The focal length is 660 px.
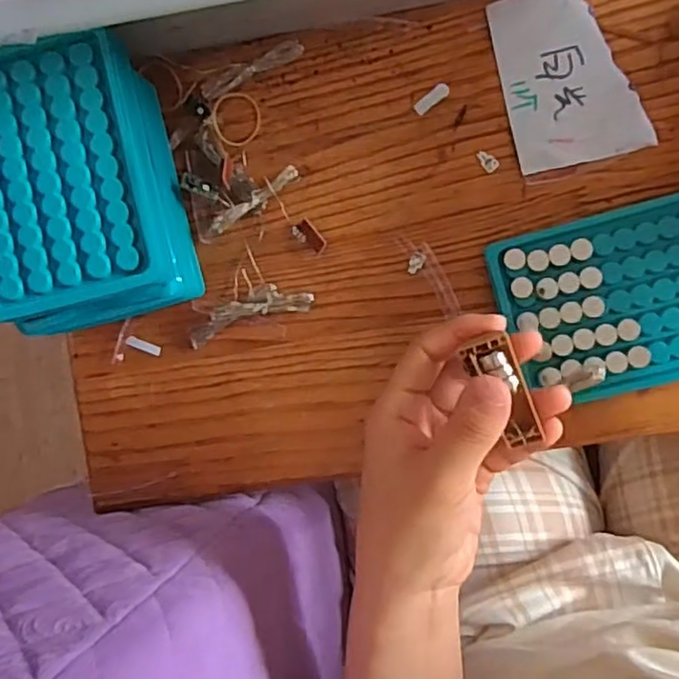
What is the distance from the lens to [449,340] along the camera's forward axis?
27.7 centimetres

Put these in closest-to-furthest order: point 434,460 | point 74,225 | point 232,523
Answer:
point 434,460, point 74,225, point 232,523

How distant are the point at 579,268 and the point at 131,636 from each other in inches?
10.69

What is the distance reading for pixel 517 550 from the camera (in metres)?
0.41

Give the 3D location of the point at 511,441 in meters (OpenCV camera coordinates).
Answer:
(0.071, 0.042, 0.276)

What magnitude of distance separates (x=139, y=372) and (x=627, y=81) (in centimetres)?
32.5

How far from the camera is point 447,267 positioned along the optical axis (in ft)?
1.22

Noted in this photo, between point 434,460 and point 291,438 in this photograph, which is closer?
point 434,460

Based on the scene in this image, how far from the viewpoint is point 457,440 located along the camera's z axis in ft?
0.85

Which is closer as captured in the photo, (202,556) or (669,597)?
(202,556)

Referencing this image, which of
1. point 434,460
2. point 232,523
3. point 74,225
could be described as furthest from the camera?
point 232,523

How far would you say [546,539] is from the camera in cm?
41.0

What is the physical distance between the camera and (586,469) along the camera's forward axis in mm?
469

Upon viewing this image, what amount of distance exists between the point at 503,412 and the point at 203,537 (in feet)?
0.57

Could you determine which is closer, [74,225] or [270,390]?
[74,225]

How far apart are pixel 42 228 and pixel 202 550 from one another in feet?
0.58

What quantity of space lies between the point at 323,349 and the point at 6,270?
0.17 metres

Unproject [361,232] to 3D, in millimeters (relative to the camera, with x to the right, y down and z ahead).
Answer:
(12, -63, 378)

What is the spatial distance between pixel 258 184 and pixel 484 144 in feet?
0.43

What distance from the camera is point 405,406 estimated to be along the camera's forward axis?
0.919 feet

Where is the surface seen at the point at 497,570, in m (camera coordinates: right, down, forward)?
(0.094, 0.138, 0.401)

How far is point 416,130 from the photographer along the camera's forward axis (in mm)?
370

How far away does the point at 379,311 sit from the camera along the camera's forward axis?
1.236 feet
